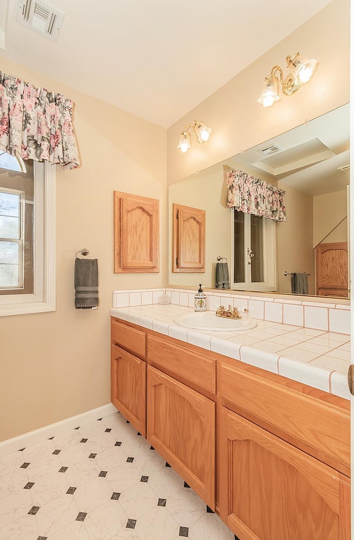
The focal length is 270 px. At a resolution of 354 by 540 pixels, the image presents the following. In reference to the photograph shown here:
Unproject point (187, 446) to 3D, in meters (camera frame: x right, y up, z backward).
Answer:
(0.05, -0.88, -1.35)

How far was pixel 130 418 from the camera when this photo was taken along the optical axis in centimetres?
186

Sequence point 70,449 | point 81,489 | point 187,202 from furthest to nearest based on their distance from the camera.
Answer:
point 187,202, point 70,449, point 81,489

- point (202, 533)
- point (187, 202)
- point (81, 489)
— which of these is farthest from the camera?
point (187, 202)

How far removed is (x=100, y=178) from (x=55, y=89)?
0.65m

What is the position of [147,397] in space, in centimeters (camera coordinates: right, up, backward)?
(-18, -79, -167)

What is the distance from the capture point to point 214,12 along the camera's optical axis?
4.63 ft

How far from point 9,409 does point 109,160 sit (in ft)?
6.24

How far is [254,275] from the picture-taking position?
5.71 ft

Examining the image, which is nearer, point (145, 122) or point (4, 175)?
point (4, 175)

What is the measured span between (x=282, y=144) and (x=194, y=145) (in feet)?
2.76

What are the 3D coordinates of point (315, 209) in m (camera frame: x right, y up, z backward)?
(0.73, 0.32, -1.42)

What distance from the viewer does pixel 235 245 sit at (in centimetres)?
188

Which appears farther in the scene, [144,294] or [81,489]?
[144,294]

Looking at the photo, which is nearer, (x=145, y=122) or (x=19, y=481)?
(x=19, y=481)

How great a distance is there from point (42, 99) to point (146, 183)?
94 cm

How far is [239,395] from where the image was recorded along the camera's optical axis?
3.48ft

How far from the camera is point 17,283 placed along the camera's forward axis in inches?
72.2

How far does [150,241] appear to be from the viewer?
2.38 m

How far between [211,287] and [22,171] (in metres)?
1.56

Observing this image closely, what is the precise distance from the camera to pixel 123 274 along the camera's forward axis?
2240mm

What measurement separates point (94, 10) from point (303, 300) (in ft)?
6.15

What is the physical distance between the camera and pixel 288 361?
0.90 m
